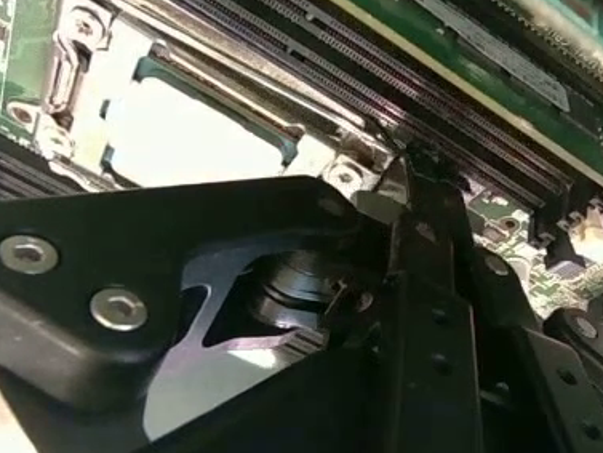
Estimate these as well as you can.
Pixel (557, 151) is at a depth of 101 mm.
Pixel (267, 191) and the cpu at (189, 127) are 58 mm apart.
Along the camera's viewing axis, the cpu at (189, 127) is 162 mm out.
